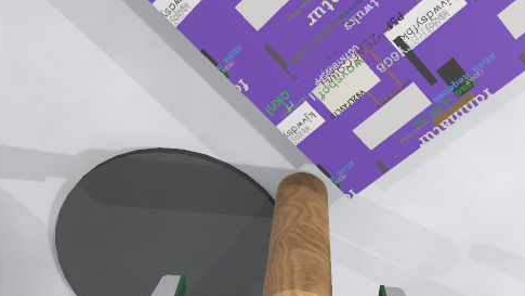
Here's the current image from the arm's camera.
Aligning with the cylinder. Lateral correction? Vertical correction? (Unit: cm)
The move is 0 cm to the right and 1 cm up.
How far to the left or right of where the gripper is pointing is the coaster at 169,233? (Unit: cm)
Estimate: 5 cm to the left.
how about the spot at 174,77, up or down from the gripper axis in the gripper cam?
Move up in the image.
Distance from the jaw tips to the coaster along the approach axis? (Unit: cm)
Approximately 5 cm.
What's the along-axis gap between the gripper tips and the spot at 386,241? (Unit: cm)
5 cm ahead.
